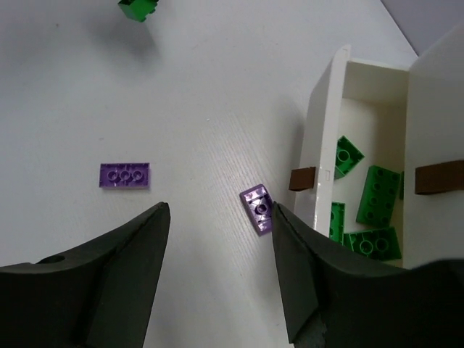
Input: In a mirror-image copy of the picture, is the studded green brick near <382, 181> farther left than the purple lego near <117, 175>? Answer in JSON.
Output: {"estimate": "yes"}
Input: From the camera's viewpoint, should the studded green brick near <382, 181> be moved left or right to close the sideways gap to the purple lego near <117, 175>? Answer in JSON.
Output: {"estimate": "left"}
